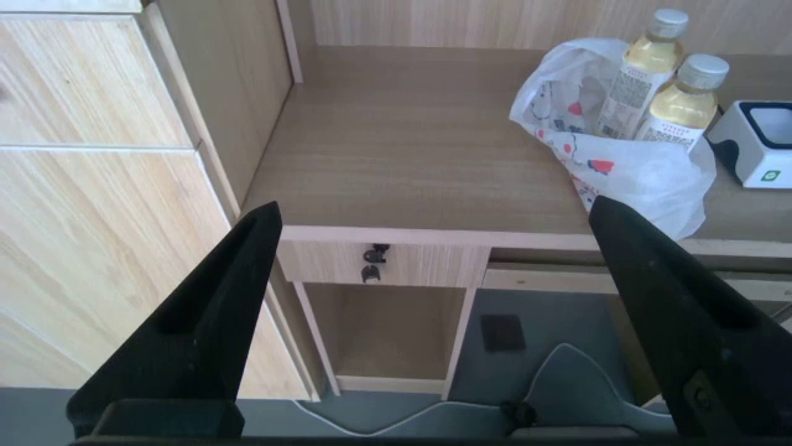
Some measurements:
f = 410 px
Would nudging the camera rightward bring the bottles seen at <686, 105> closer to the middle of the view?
Yes
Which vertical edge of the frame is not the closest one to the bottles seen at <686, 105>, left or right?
Left
